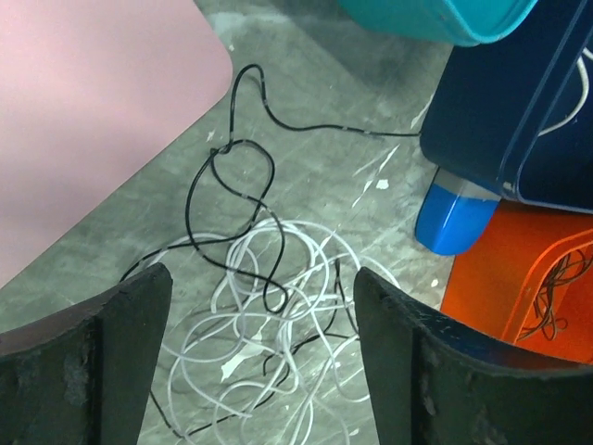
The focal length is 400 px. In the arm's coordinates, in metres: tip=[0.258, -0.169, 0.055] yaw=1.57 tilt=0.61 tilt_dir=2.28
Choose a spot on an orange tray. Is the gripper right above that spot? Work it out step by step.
Orange tray: at (533, 235)
Going straight down, the gripper lands at: (215, 216)
Error right in the picture ≈ 0.189 m
Error up in the picture ≈ -0.037 m
Picture right, in the arm's axes = (cos(yaw), sin(yaw)) = (cos(1.57), sin(1.57)) = (0.001, 1.000)
Picture up, in the arm's axes = (-sin(yaw), cos(yaw)) = (-1.000, 0.001)
Move = error right · picture right + error up · picture up = 0.189 · (0.001, 1.000) + (-0.037) · (-1.000, 0.001) = (0.037, 0.189) m
Target = tip + move = (0.258, -0.169) + (0.037, 0.189) = (0.295, 0.020) m
Distance to move = √(0.037² + 0.189²) = 0.193 m
Lined up (within 0.02 m)? 0.193 ≥ 0.02, so no
